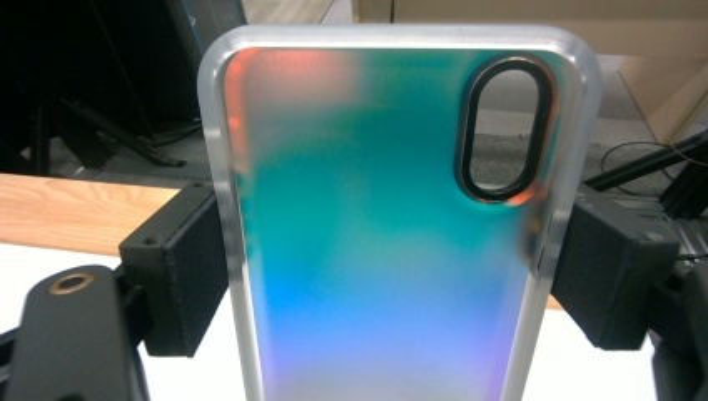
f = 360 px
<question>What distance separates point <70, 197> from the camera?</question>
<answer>40 cm</answer>
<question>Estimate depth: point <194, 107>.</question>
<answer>147 cm</answer>
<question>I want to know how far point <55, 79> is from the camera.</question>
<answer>118 cm</answer>
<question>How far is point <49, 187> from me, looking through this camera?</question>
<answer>41 cm</answer>
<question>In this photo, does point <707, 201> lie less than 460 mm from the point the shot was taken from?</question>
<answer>no</answer>
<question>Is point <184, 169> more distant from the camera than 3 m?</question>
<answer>no</answer>
